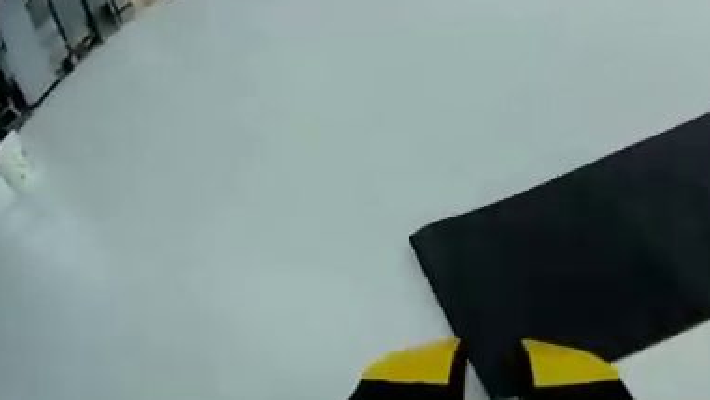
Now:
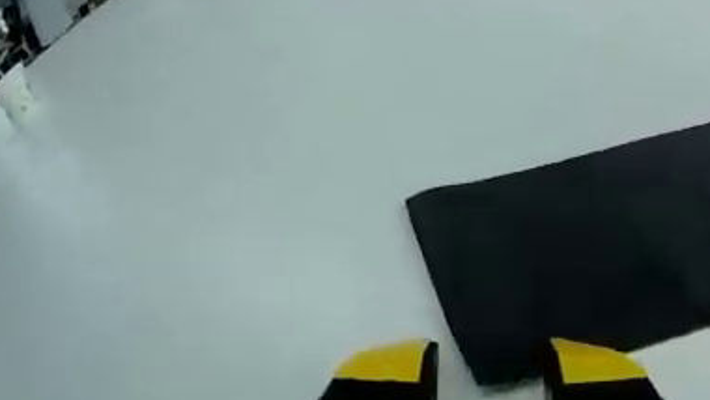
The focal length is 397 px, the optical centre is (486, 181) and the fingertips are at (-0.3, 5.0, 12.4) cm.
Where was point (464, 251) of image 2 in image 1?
[469, 278]
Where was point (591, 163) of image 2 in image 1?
[583, 176]
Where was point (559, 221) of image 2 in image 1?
[557, 237]
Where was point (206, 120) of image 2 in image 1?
[204, 172]
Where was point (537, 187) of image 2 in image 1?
[534, 207]
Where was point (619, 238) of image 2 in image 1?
[614, 246]
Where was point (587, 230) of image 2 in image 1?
[584, 243]
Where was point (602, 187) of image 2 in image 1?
[595, 198]
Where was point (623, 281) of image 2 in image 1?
[619, 287]
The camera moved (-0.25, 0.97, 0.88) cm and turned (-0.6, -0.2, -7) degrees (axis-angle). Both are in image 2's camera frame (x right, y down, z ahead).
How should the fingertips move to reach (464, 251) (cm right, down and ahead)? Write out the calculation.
Same point in image 1: (469, 278)
Lens distortion: small
Corrected for the turn = (469, 278) rotated by (0.6, 0.2, 7) degrees = (459, 271)
Shift in y = 271 − 251 = 20 px
Pixels from centre = 271 − 181 = 90 px
Depth = (focal length × move down − pixels from centre × move ahead) ÷ shift = (397 × 0.97 − 90 × 0.88) ÷ 20 = (385.09 − 79.2) ÷ 20 = 305.89 ÷ 20 = 15.3 cm
Right of the camera = (x − centre x) × depth ÷ focal length = (464 − 486) × 15.3 ÷ 397 = -0.8 cm
Down from the camera = (y − centre y) × depth ÷ focal length = (251 − 181) × 15.3 ÷ 397 = 2.7 cm
From the fingertips = (right, down, depth) − fingertips = (-0.8, 2.7, 15.3) − (-0.3, 5.0, 12.4) = (-0.5, -2.3, 2.9) cm
Is that point where the fingertips would close? no
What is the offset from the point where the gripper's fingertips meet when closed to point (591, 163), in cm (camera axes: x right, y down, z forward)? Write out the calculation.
Same point in image 1: (583, 176)
Lens distortion: small
Corrected for the turn = (583, 176) rotated by (0.6, 0.2, 7) degrees = (585, 184)
Shift in y = 184 − 163 = 21 px
Pixels from centre = 184 − 181 = 3 px
Depth = (focal length × move down − pixels from centre × move ahead) ÷ shift = (397 × 0.97 − 3 × 0.88) ÷ 21 = (385.09 − 2.64) ÷ 21 = 382.45 ÷ 21 = 18.2 cm
Right of the camera = (x − centre x) × depth ÷ focal length = (591 − 486) × 18.2 ÷ 397 = 4.8 cm
Down from the camera = (y − centre y) × depth ÷ focal length = (163 − 181) × 18.2 ÷ 397 = -0.8 cm
From the fingertips = (right, down, depth) − fingertips = (4.8, -0.8, 18.2) − (-0.3, 5.0, 12.4) = (5.1, -5.8, 5.8) cm
Is that point where the fingertips would close? no
